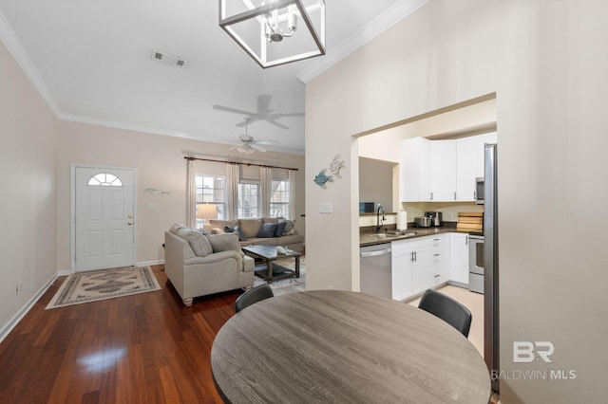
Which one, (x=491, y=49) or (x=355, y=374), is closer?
(x=355, y=374)

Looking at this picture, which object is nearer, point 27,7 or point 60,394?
point 60,394

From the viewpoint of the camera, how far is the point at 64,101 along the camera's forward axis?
3881mm

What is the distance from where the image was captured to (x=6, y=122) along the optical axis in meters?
2.43

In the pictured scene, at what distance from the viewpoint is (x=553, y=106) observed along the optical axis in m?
1.27

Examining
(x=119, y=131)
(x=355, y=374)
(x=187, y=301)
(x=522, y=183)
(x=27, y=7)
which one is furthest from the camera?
(x=119, y=131)

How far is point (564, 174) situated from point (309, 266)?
234cm

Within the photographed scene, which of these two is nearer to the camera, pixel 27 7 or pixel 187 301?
pixel 27 7

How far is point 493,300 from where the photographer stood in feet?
5.57

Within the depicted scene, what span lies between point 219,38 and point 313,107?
1.19 metres

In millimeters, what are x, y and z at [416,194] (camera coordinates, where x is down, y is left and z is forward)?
(-115, -1812, 3953)

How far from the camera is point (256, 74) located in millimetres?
3023

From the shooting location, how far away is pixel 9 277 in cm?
252

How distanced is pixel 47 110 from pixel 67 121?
78 centimetres

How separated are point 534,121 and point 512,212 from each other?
51 centimetres

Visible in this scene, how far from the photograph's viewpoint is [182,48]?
2.55m

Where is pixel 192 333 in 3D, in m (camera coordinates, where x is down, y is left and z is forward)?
(1.32, 1.12, 2.47)

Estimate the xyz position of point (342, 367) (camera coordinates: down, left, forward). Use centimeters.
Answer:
(56, -13, 83)

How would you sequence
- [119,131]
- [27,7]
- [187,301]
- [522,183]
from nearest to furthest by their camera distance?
[522,183] < [27,7] < [187,301] < [119,131]

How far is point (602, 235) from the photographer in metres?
1.15

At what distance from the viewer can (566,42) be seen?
48.7 inches

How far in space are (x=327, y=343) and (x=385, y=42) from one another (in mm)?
2392

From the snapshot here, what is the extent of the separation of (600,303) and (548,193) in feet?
1.81
